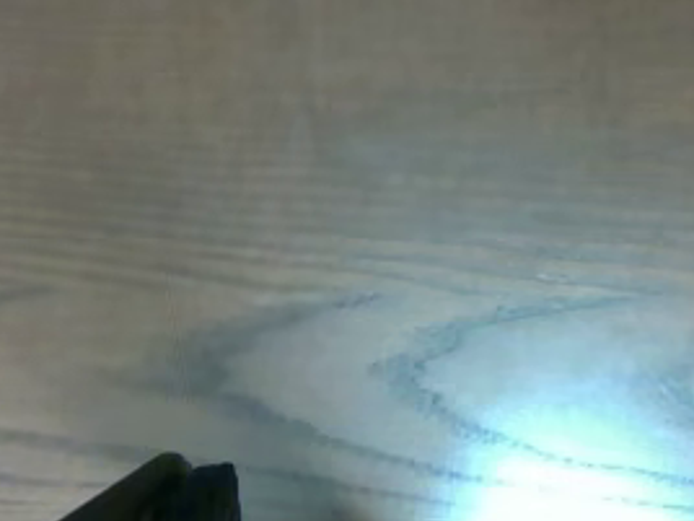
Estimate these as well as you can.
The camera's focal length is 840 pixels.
The z-distance from the camera to pixel (335, 340) is 37 cm.
Pixel (449, 348) and pixel (324, 397) sit about 6 cm from each other.
The z-distance from the camera to pixel (495, 182) is 34 cm.
The direct distance between pixel (646, 169) and pixel (335, 340) works out to 15 cm.
Pixel (363, 27) and pixel (495, 182) are 8 cm apart.
